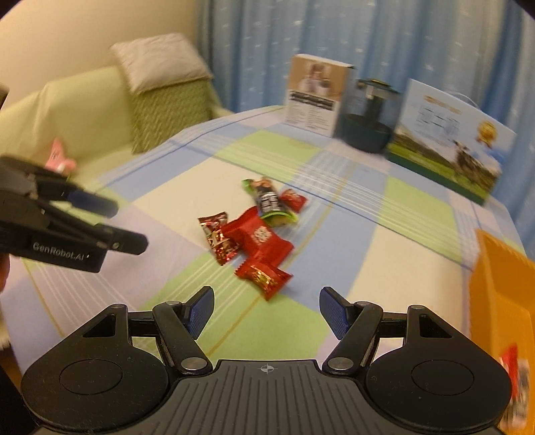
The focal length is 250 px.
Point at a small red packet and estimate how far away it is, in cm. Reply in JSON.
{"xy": [270, 278], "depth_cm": 22.5}
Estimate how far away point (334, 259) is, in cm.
27.1
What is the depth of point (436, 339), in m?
0.059
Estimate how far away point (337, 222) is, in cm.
31.9
